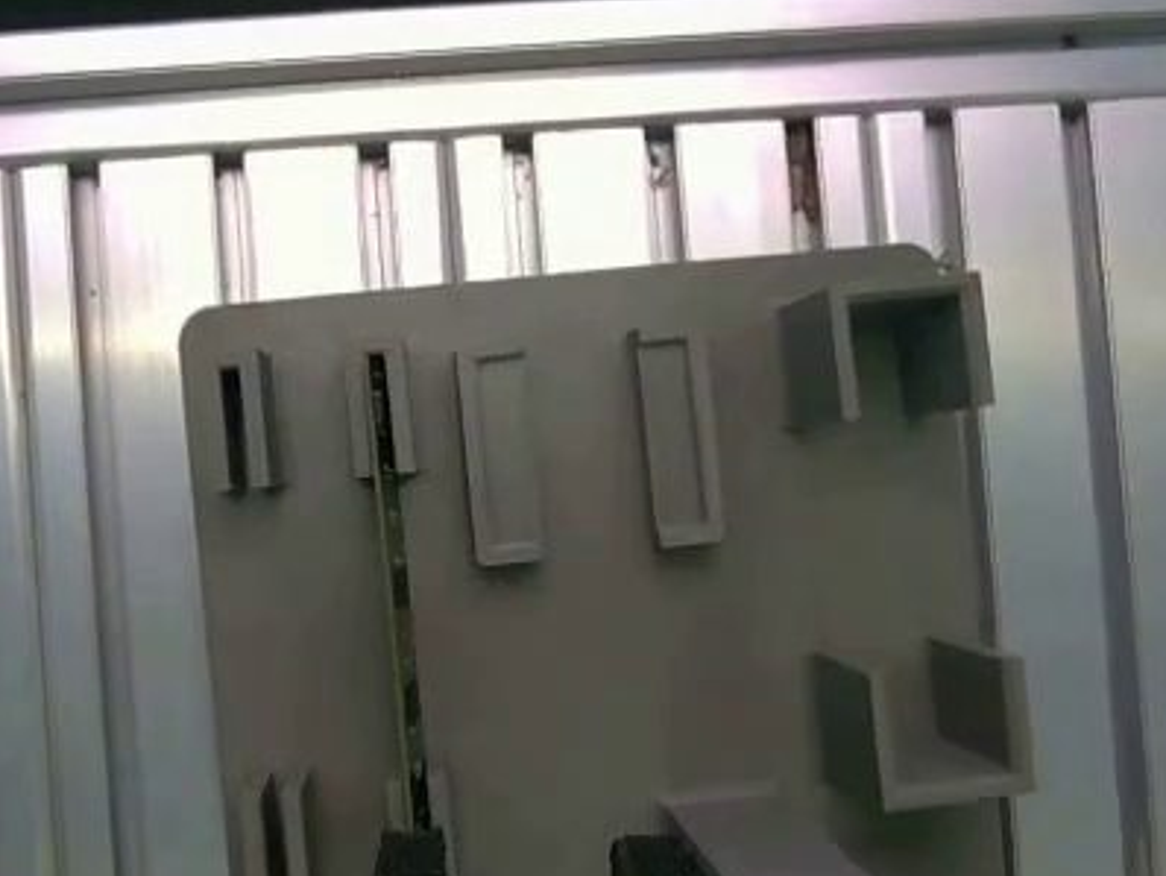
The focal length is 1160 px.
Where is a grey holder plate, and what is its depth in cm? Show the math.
Location: (643, 555)
Opposite edges: (219, 716), (977, 638)
Apparent span = sqrt((977 - 219)^2 + (716 - 638)^2) = 762 px
Actual span ≈ 20.5 cm
Depth = focal length * actual span / apparent span = 1160 * 20.5 / 762 = 31.2 cm
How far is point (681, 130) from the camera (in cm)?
32.3
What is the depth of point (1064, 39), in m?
0.336
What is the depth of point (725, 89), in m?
0.323
